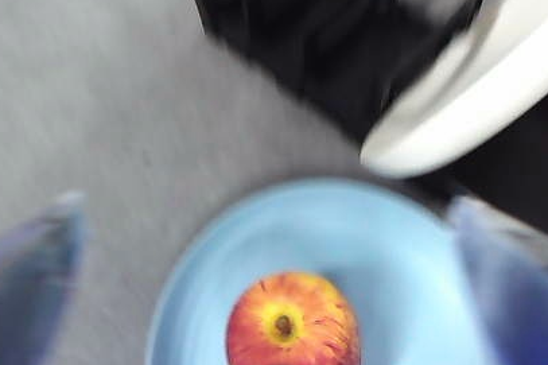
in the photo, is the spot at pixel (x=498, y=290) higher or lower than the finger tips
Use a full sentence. In the photo, the spot at pixel (x=498, y=290) appears lower than the finger tips.
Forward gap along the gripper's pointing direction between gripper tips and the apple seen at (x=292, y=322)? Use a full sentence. Moving straight along its axis, the tool tip reaches the level of the apple seen at (x=292, y=322) after 12.3 centimeters.
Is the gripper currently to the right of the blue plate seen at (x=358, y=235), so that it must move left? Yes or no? No
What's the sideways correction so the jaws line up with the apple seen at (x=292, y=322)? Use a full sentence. To line the gripper up with the apple seen at (x=292, y=322), it needs to move 1.1 centimeters right.
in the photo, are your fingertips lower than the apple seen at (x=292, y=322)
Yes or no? No.
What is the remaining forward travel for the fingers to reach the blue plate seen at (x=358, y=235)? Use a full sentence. Only counting the approach direction, the blue plate seen at (x=358, y=235) is forward of the fingertip plane by 21.1 centimeters.
